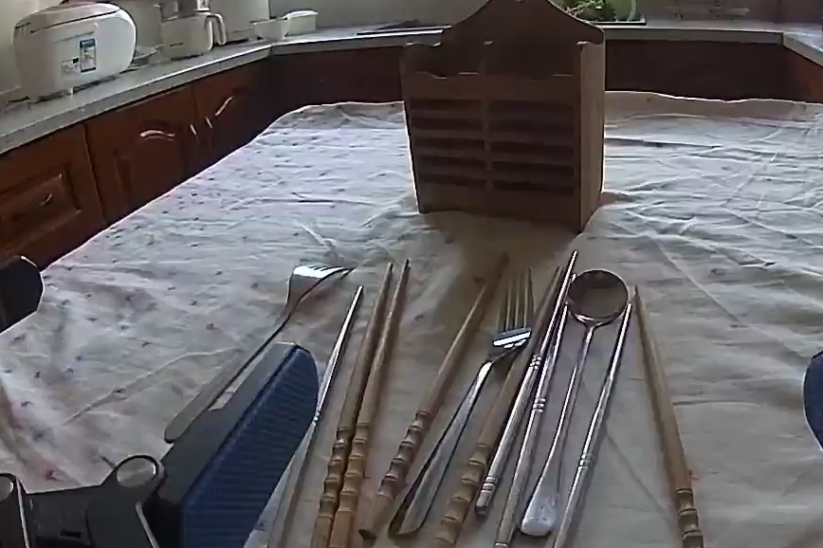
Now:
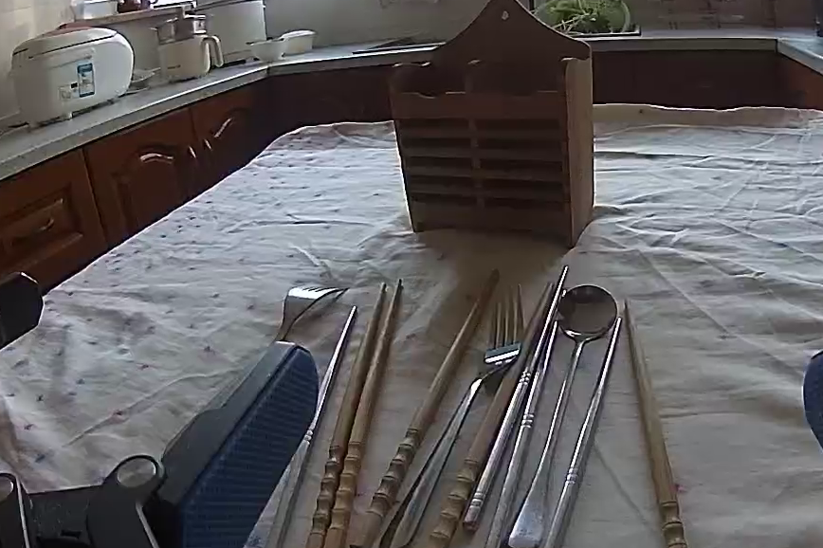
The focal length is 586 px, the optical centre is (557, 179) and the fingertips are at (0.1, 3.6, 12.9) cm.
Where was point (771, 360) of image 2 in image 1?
[783, 350]
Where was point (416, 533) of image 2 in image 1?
[427, 517]
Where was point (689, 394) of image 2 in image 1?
[702, 382]
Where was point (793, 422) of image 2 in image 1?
[802, 414]
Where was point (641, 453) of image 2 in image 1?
[654, 440]
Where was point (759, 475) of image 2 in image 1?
[773, 464]
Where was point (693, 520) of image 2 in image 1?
[708, 508]
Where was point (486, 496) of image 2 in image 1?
[498, 481]
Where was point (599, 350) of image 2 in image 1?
[610, 335]
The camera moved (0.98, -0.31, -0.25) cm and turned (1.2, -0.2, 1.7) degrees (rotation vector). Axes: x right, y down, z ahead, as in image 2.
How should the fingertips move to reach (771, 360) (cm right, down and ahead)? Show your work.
In image 1: (783, 350)
Lens distortion: too large to triangulate
Depth by eye ≈ 28.1 cm
Right of the camera ≈ 11.2 cm
Down from the camera ≈ 9.5 cm
Offset = (right, down, depth) − fingertips = (11.2, 9.5, 28.1) − (0.1, 3.6, 12.9) = (11.1, 5.9, 15.2) cm
Between the fingers? no
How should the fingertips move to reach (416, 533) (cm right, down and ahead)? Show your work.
In image 1: (427, 517)
Lens distortion: too large to triangulate
Depth by eye ≈ 19.2 cm
Right of the camera ≈ -5.5 cm
Down from the camera ≈ 13.7 cm
Offset = (right, down, depth) − fingertips = (-5.5, 13.7, 19.2) − (0.1, 3.6, 12.9) = (-5.6, 10.1, 6.3) cm
Between the fingers? no
